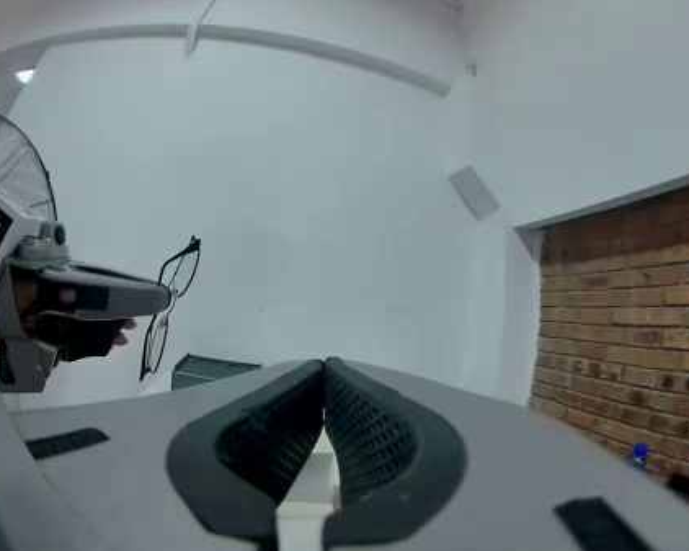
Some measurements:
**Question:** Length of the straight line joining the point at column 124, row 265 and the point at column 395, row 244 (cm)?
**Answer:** 108.0

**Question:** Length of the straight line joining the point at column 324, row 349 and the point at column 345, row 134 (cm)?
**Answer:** 89.2

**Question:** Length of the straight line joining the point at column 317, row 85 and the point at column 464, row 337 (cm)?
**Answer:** 135.5

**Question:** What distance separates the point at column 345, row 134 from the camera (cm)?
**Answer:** 96.3

